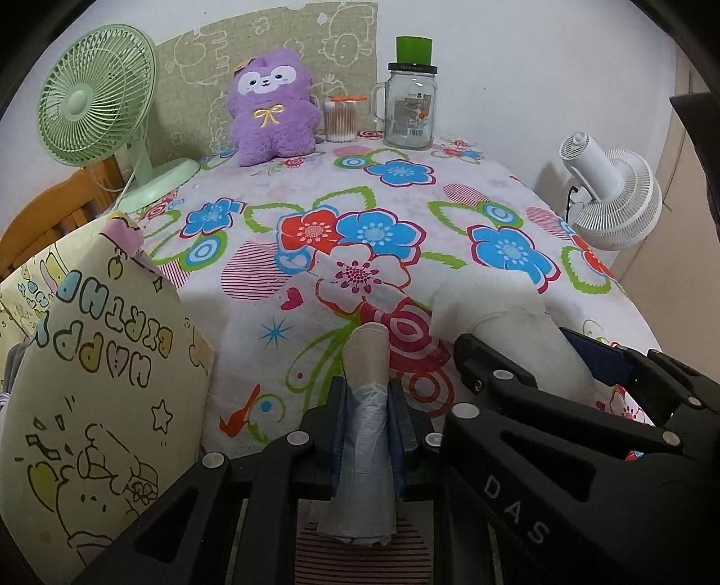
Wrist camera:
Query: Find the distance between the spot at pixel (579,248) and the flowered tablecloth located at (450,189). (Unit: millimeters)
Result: ~155 mm
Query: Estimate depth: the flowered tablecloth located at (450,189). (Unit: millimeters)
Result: ~270 mm
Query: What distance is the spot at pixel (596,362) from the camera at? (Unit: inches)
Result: ~4.1 in
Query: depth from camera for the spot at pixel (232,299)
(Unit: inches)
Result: ~6.7 in
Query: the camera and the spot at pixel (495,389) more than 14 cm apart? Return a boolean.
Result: False
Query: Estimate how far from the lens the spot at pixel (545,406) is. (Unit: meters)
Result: ~0.063 m
